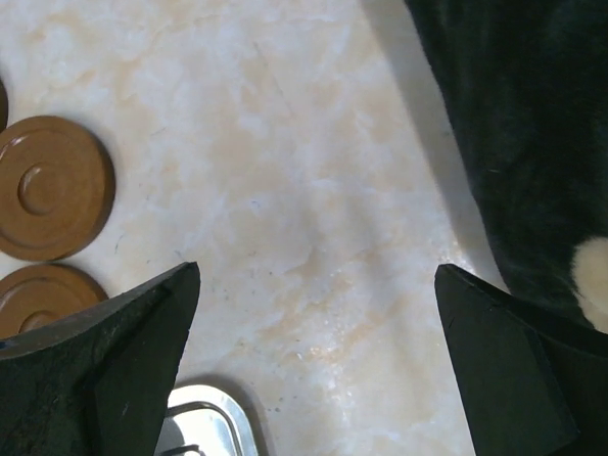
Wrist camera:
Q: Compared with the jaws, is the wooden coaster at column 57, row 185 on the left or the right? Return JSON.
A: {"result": "left"}
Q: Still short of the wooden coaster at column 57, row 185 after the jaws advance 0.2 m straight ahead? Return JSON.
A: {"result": false}
